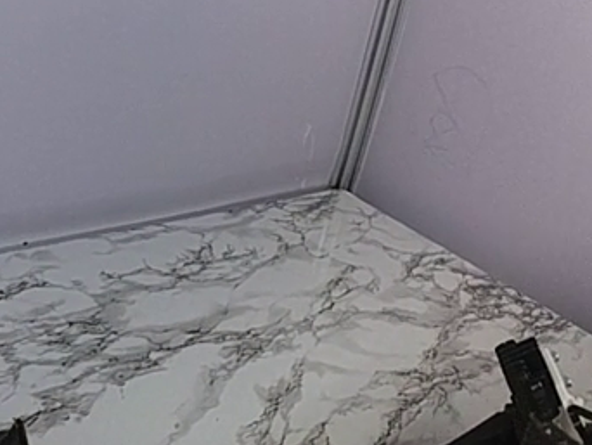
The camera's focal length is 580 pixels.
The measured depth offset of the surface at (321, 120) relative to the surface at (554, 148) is 15.3 cm.
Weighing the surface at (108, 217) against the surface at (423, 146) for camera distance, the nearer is the surface at (108, 217).
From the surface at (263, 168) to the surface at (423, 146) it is 25.3 cm.
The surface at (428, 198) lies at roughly 90.4 cm from the camera.
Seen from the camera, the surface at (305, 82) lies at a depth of 83.5 cm.
